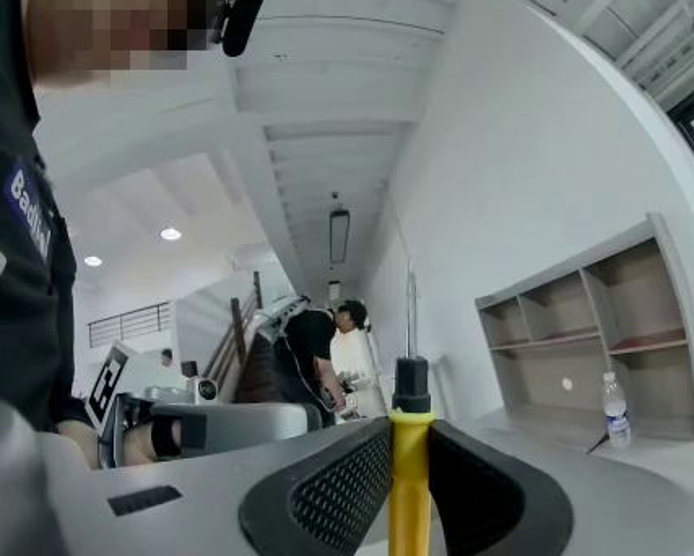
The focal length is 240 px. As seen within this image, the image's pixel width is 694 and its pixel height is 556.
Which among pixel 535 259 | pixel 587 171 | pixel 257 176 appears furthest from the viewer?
pixel 257 176

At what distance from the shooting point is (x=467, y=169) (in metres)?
1.183

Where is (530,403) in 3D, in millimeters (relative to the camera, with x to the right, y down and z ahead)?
(845, 603, 852)

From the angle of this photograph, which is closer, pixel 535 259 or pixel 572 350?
pixel 572 350

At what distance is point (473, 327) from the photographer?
1.342 meters

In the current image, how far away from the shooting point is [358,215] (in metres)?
2.949

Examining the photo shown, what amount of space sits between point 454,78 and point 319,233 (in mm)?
2333

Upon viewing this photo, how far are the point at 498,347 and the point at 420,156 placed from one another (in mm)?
1465

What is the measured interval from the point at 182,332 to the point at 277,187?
228.2cm

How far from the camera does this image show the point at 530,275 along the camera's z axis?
0.846m

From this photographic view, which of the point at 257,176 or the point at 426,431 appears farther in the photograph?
the point at 257,176

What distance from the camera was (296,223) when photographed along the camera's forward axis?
2.903m

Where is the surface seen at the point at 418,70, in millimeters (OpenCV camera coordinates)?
(395, -1418, 1357)

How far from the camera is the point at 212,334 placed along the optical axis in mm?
3648

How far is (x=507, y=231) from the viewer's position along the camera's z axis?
0.955 metres

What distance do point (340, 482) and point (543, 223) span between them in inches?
41.45

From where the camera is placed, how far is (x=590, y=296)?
1.552 ft

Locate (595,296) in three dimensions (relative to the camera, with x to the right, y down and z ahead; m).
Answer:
(0.702, 0.040, 0.472)

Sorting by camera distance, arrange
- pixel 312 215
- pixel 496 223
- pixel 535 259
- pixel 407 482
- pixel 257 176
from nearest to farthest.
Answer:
pixel 407 482, pixel 535 259, pixel 496 223, pixel 257 176, pixel 312 215

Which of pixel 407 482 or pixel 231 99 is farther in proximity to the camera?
pixel 231 99

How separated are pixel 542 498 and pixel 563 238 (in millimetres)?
981

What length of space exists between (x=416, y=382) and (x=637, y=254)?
2.707 ft

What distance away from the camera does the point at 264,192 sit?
2081 mm
